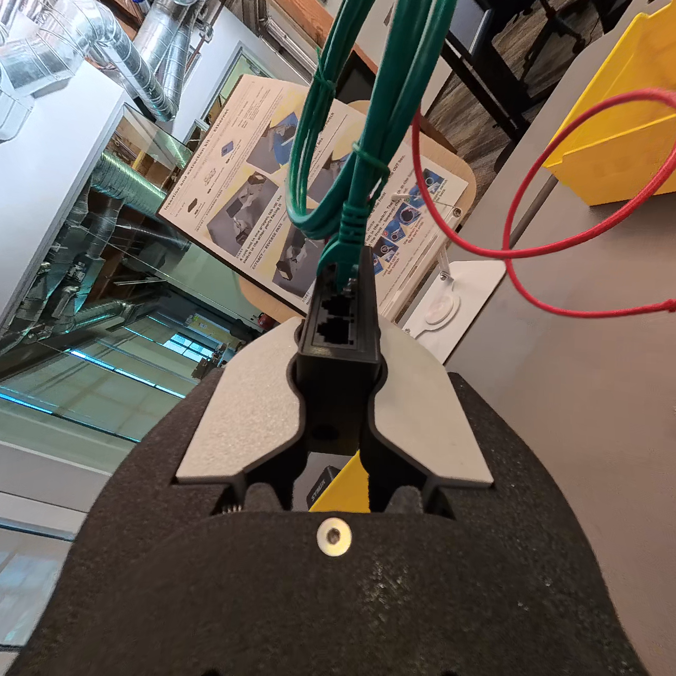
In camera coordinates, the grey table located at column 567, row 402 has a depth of 29.4cm.
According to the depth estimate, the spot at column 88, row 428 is 347.8cm from the camera.
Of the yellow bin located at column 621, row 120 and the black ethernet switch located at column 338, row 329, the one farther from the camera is the yellow bin.
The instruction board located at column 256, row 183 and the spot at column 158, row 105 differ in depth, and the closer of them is the instruction board located at column 256, row 183.
